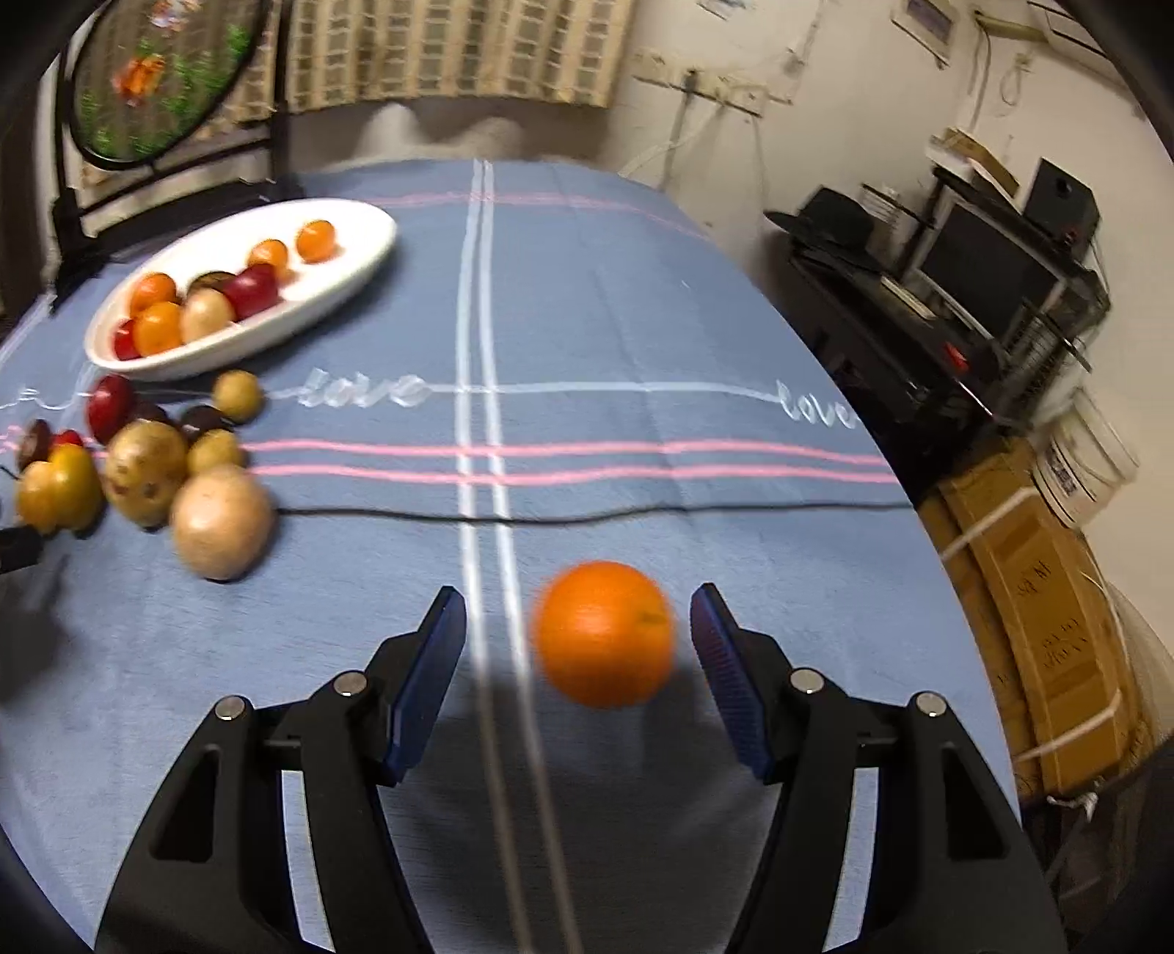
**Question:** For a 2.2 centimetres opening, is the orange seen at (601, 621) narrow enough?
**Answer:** no

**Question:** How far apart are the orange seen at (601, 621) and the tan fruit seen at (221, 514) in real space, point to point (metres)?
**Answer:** 0.133 metres

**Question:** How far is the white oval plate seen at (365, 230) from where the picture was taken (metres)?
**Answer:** 0.283 metres

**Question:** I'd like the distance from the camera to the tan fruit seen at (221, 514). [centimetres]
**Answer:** 12.0 centimetres

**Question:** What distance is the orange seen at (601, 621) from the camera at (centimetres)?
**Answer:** 11.3 centimetres

